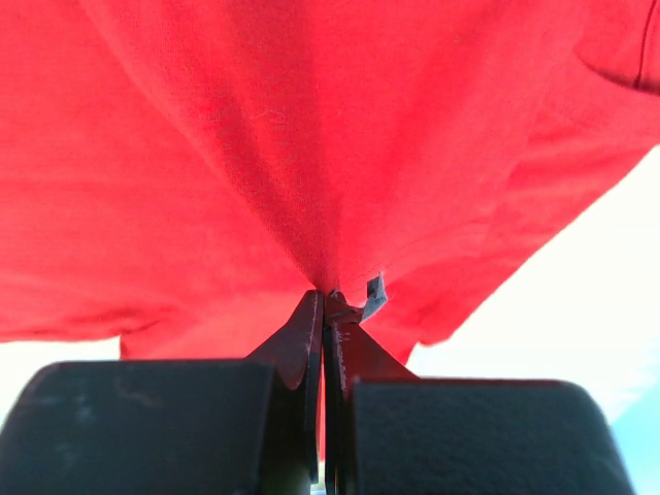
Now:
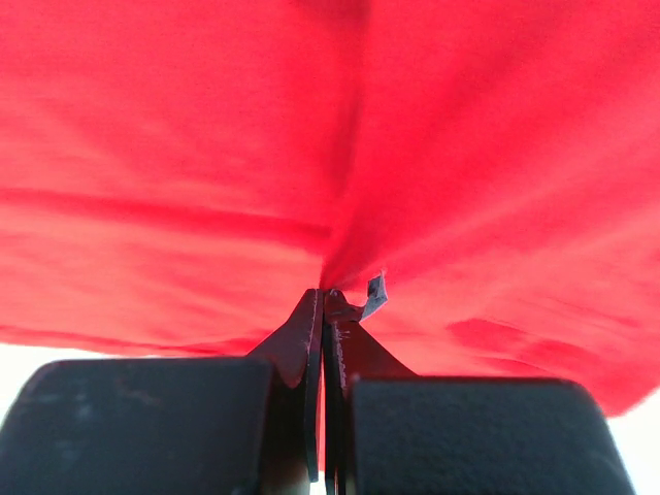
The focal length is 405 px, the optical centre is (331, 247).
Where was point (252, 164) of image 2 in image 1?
[23, 127]
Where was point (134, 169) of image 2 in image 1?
out of view
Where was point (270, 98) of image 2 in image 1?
[15, 57]
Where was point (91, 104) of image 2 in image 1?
out of view
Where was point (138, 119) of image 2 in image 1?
out of view
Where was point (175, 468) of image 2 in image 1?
on the gripper
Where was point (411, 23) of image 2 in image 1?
out of view
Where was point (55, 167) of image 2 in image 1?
out of view
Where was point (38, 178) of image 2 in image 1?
out of view
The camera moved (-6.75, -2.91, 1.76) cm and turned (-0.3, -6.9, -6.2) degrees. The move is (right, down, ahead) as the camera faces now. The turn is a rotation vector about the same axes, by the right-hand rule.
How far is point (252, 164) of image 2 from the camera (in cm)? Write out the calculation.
Match in image 1: (23, 127)
Lens distortion: small
Corrected for the turn = (23, 127) rotated by (0.3, 6.9, 6.2) degrees = (107, 106)
Parallax in x = 107 − 252 = -145 px
Pixels from centre = 107 − 331 = -224 px
Depth = (focal length × move right − pixels from centre × move ahead) / parallax = (405 × (-6.75) − (-224) × 1.76) / (-145) = (-2733.75 − (-394.24)) / (-145) = -2339.51 / (-145) = 16.1 cm
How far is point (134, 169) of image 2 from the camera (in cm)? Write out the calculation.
Match in image 1: out of view, so can't triangulate
Depth ≈ 16.2 cm
